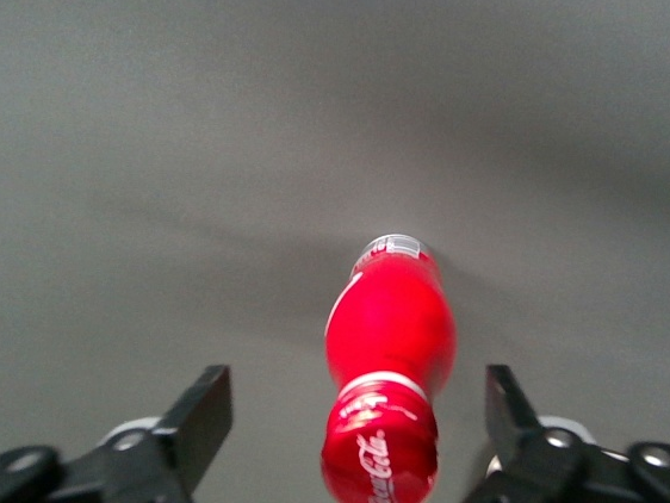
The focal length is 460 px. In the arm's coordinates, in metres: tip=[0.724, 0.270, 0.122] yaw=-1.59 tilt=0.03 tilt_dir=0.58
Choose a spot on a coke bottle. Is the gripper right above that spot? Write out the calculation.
Coke bottle: pixel (391, 373)
Going straight down, the gripper lands at: (353, 375)
Offset right in the image ≈ 0.013 m
Offset up in the image ≈ 0.013 m
Image right, in the arm's axes = (cos(yaw), sin(yaw)) = (cos(-1.59), sin(-1.59)) = (-0.019, -1.000)
Image up, in the arm's axes = (-sin(yaw), cos(yaw)) = (1.000, -0.019)
Move = offset right × image right + offset up × image up = 0.013 × (-0.019, -1.000) + 0.013 × (1.000, -0.019) = (0.013, -0.013) m
Target = tip + move = (0.724, 0.270) + (0.013, -0.013) = (0.737, 0.257) m
Length of the move = √(0.013² + (-0.013)²) = 0.018 m
Lined up (within 0.02 m)? 0.018 < 0.02, so yes
